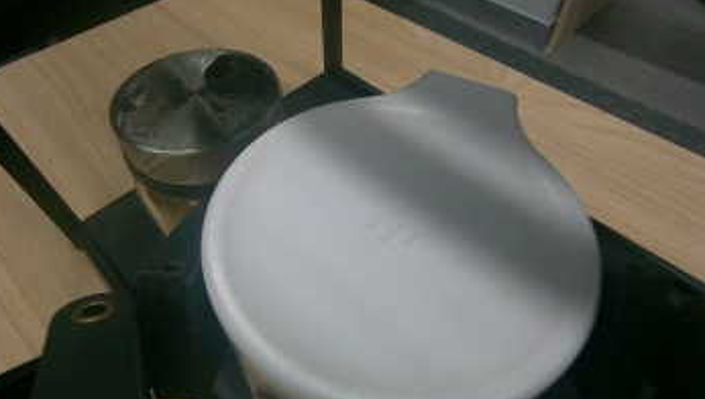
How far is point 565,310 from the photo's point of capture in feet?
0.23

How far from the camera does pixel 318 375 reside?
6.2 cm

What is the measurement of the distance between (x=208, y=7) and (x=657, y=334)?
1.574 ft

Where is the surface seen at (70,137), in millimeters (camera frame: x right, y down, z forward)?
(-213, -47, 326)

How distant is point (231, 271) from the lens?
0.233 feet

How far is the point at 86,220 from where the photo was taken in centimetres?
25.9

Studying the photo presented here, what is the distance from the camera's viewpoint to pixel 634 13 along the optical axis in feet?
5.33

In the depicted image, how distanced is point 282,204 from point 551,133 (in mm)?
294

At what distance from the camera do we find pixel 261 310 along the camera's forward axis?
6.7cm

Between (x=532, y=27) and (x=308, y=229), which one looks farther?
(x=532, y=27)

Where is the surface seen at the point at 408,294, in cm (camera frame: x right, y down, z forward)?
(0.9, 1.5, 7.0)

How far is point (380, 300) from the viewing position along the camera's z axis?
0.228ft

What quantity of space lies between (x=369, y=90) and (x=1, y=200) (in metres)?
0.27

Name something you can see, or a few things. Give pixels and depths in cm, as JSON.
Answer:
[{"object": "white-lidded jar", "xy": [402, 253], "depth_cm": 7.5}]

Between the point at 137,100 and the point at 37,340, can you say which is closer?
the point at 137,100

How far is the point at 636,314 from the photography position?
7.4cm

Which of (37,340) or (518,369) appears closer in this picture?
(518,369)

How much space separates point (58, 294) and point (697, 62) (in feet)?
5.94
